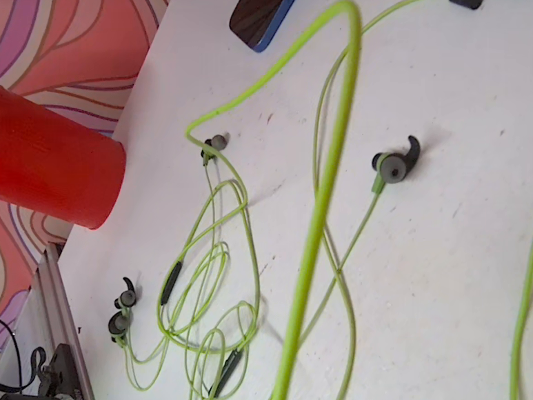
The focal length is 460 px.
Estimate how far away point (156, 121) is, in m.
0.502
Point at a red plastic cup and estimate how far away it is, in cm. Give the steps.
Location: (27, 157)
Opposite edges: (21, 205), (56, 114)
Span in pixels = sqrt((56 - 21)^2 + (205 - 114)^2) = 97 px
True span: about 9.8 cm
Distance = focal length * true span / span in pixels = 460 * 9.8 / 97 = 46.5 cm
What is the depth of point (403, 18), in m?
0.272
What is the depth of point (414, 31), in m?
0.264
